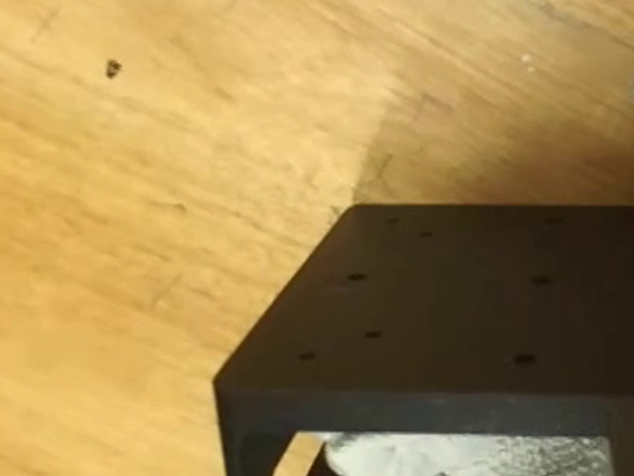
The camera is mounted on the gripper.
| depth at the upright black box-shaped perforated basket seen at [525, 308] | 27.5 cm |
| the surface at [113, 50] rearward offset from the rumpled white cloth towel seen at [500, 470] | 10.2 cm |
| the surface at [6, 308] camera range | 42.0 cm |
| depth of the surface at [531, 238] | 32.5 cm |
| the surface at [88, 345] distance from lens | 41.6 cm |
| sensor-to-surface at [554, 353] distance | 24.8 cm |
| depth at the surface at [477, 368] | 24.5 cm |
